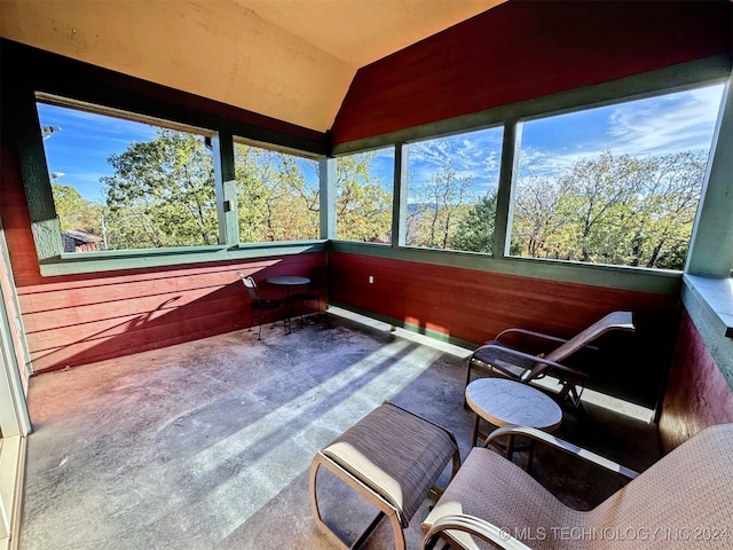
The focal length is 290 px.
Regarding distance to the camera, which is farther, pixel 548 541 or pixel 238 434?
pixel 238 434

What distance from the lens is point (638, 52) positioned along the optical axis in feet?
7.25

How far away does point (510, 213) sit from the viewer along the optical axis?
3.01 m

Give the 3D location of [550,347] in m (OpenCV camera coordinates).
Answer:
(1.79, 0.71, 2.83)

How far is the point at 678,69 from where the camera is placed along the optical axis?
2.07 meters

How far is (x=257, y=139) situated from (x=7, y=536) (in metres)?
4.01

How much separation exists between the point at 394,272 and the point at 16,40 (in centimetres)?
417

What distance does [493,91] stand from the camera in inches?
117

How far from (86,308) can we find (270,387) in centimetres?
213

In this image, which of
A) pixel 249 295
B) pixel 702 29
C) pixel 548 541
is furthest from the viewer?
pixel 249 295

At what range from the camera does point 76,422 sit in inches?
85.6

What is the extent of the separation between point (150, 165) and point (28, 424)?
130 inches

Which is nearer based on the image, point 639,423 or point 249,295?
point 639,423

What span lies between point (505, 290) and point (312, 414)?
7.45 feet

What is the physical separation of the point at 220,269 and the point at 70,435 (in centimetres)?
216

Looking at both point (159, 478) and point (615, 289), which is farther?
point (615, 289)

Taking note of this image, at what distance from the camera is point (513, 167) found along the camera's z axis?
2.92 meters

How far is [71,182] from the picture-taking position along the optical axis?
2.95 meters

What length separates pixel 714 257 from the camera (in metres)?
2.01

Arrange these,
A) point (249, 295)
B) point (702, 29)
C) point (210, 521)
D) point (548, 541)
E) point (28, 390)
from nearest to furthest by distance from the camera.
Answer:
point (548, 541) < point (210, 521) < point (702, 29) < point (28, 390) < point (249, 295)

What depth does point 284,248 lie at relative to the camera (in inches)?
175

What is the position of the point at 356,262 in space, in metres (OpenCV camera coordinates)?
(-0.16, -0.19, 4.64)

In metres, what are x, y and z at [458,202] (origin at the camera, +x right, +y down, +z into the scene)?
(1.76, -1.39, 5.56)
